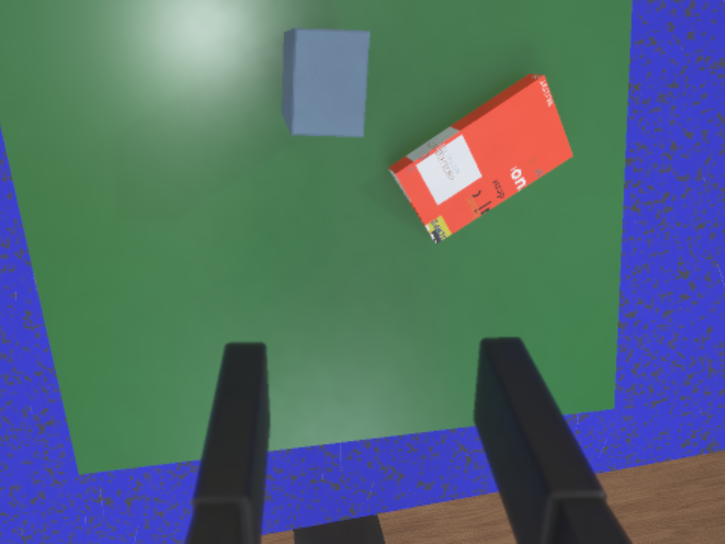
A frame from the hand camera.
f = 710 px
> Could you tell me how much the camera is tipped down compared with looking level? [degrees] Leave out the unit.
70
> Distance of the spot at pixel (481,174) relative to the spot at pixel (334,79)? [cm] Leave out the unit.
13.7
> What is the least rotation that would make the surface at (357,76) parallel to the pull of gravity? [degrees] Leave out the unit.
89
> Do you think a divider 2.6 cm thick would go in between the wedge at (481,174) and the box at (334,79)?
yep
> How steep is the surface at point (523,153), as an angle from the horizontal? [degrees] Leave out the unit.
21
